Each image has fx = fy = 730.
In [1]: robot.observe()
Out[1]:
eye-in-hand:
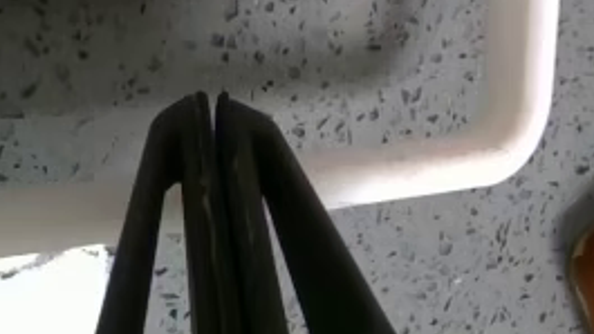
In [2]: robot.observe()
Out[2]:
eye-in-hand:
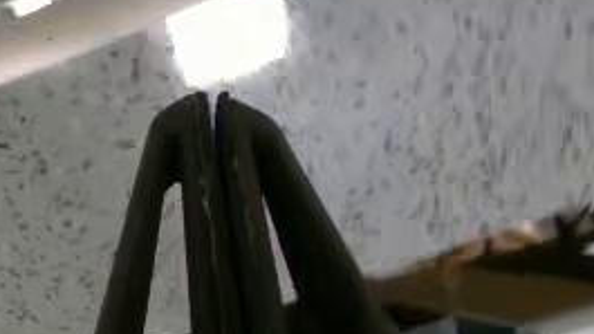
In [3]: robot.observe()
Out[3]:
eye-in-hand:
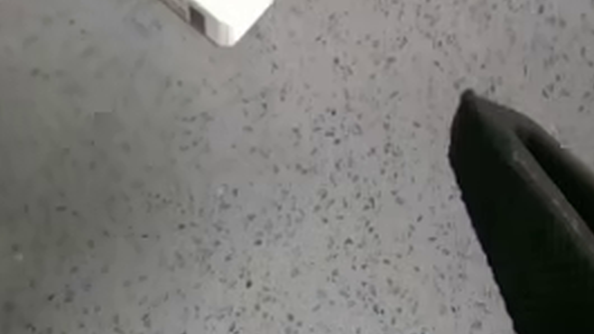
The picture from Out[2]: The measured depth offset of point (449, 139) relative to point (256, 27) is 39 mm.
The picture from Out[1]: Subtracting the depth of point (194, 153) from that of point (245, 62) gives 71 mm.
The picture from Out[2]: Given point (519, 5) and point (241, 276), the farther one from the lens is point (519, 5).
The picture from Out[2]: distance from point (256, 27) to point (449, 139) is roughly 74 mm
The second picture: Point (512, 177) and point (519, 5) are 59 mm apart.
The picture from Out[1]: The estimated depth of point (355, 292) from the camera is 84 mm.
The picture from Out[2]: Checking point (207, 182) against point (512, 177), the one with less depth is point (207, 182).
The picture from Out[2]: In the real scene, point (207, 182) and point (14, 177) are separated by 115 mm, point to point.
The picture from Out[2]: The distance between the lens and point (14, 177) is 192 mm.
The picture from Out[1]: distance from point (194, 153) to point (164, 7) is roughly 69 mm
